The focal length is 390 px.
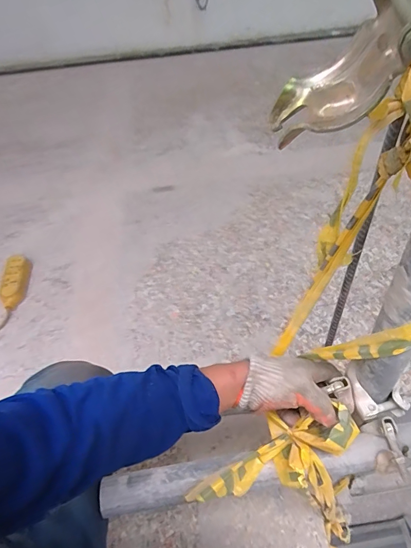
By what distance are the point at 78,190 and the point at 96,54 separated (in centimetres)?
105.2

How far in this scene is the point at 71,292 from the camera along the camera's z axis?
3.670 ft

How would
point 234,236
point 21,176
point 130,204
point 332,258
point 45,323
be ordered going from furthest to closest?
point 21,176, point 130,204, point 234,236, point 45,323, point 332,258

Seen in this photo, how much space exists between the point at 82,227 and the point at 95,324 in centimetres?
42.4

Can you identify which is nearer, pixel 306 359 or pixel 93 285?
pixel 306 359

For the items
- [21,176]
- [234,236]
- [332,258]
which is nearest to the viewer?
[332,258]

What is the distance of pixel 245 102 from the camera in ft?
5.866

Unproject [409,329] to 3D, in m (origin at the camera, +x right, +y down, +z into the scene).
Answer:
(0.186, 0.050, 0.338)

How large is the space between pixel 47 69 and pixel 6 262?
1502 mm

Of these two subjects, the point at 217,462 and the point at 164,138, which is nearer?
the point at 217,462

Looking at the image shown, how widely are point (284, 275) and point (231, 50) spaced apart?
1.388 meters

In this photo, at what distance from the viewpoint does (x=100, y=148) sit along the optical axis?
62.20 inches

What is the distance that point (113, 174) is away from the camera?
150.4cm

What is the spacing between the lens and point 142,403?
39.1cm

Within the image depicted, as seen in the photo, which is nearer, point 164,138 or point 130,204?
point 130,204

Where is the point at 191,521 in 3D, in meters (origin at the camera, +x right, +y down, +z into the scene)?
(-0.028, 0.472, 0.695)

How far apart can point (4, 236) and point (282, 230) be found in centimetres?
89.1

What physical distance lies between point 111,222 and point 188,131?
533 millimetres

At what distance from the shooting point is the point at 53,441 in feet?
1.091

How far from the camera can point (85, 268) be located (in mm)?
1183

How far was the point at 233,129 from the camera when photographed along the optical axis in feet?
5.256

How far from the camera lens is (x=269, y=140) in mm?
1429

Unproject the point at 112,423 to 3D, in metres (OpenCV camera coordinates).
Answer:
(-0.090, 0.146, 0.370)
